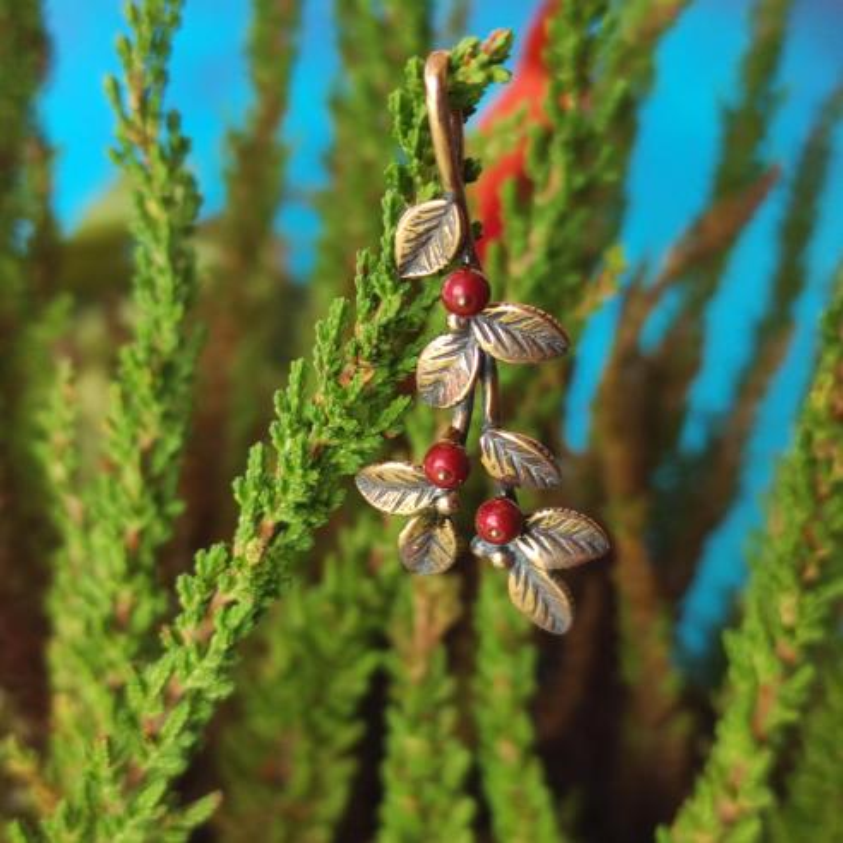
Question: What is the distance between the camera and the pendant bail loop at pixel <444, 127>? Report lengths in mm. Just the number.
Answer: 140

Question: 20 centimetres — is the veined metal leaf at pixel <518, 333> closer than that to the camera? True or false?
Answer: True

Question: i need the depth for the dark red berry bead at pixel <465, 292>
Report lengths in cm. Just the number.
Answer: 14.5

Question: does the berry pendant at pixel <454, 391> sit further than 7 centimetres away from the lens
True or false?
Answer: True

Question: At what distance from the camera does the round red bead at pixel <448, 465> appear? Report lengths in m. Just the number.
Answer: 0.151

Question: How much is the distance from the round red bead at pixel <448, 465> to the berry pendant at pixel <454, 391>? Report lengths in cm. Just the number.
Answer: 0.7

